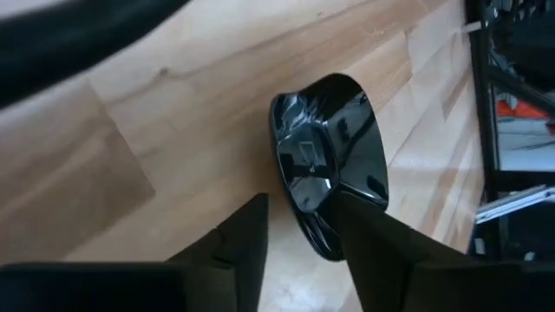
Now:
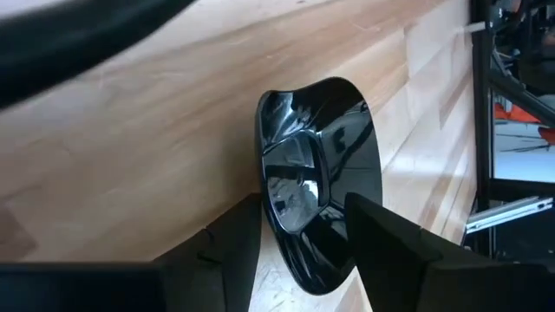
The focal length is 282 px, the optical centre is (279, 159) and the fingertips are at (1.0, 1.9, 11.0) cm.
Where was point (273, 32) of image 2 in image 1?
[295, 42]
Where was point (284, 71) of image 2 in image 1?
[301, 74]
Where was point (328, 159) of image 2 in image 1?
[335, 146]
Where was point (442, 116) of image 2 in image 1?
[445, 110]
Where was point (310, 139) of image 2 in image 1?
[317, 130]
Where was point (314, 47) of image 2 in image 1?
[328, 51]
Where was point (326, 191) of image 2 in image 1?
[336, 174]
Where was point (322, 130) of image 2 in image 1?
[327, 120]
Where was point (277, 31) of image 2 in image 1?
[297, 41]
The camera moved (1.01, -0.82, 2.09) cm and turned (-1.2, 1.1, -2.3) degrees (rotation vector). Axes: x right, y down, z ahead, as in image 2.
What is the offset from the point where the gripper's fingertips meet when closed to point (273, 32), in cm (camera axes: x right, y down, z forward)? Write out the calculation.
Match in image 1: (295, 42)
Lens distortion: small
Without the rotation = (295, 42) rotated by (1.2, -1.1, 2.3) degrees = (295, 36)
Parallax in x = 295 − 273 = 22 px
Pixels from centre = 295 − 279 = 16 px
Depth = (focal length × move right − pixels from centre × move ahead) ÷ parallax = (282 × 1.01 − 16 × 2.09) ÷ 22 = (284.82 − 33.44) ÷ 22 = 251.38 ÷ 22 = 11.4 cm
Right of the camera = (x − centre x) × depth ÷ focal length = (273 − 279) × 11.4 ÷ 282 = -0.2 cm
Down from the camera = (y − centre y) × depth ÷ focal length = (32 − 159) × 11.4 ÷ 282 = -5.1 cm
From the fingertips = (right, down, depth) − fingertips = (-0.2, -5.1, 11.4) − (1.0, 1.9, 11.0) = (-1.2, -7.0, 0.4) cm
Between the fingers? no
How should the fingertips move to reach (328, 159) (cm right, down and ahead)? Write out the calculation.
Match in image 1: (335, 146)
Lens distortion: small
Without the rotation = (335, 146) rotated by (1.2, -1.1, 2.3) degrees = (330, 142)
Parallax in y = 142 − 159 = -17 px
Pixels from centre = 142 − 159 = -17 px
Depth = (focal length × move down − pixels from centre × move ahead) ÷ parallax = (282 × (-0.82) − (-17) × 2.09) ÷ (-17) = (-231.24 − (-35.53)) ÷ (-17) = -195.71 ÷ (-17) = 11.5 cm
Right of the camera = (x − centre x) × depth ÷ focal length = (328 − 279) × 11.5 ÷ 282 = 2.0 cm
Down from the camera = (y − centre y) × depth ÷ focal length = (159 − 159) × 11.5 ÷ 282 = 0.0 cm
From the fingertips = (right, down, depth) − fingertips = (2.0, 0.0, 11.5) − (1.0, 1.9, 11.0) = (1.0, -1.9, 0.5) cm
Between the fingers? maybe
